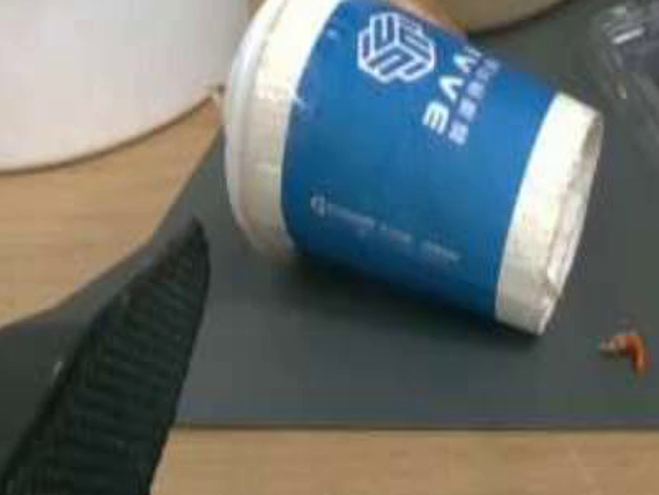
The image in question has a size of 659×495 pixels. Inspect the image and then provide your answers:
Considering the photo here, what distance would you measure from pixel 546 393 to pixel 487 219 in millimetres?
46

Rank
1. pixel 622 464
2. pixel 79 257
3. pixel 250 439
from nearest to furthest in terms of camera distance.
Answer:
1. pixel 622 464
2. pixel 250 439
3. pixel 79 257

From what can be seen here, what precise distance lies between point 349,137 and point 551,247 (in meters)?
0.07

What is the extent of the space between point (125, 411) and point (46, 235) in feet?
1.02

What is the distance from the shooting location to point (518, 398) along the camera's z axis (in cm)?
25.4

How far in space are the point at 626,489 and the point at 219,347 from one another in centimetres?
15.1

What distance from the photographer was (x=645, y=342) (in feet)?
0.84

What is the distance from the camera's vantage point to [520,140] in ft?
0.85

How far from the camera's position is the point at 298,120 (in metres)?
0.28

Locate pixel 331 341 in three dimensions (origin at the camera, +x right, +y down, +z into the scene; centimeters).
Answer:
(0.2, 2.5, 29.4)

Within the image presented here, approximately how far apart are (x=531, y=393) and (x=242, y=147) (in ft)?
0.39

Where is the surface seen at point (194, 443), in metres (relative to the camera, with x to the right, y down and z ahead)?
(-0.042, 0.047, 0.274)

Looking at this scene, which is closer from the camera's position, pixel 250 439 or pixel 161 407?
pixel 161 407

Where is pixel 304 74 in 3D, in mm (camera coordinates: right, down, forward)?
(-8, -45, 279)

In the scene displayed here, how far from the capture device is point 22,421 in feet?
0.27

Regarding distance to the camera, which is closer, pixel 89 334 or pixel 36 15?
pixel 89 334

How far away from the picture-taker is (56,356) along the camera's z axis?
0.09 m

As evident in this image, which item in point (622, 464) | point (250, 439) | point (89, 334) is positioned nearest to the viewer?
point (89, 334)

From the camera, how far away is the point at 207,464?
0.27m

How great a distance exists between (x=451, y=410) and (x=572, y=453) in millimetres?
41

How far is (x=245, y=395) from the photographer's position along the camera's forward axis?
0.929ft

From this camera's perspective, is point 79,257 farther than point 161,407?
Yes

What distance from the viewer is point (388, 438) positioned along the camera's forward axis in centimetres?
25.6
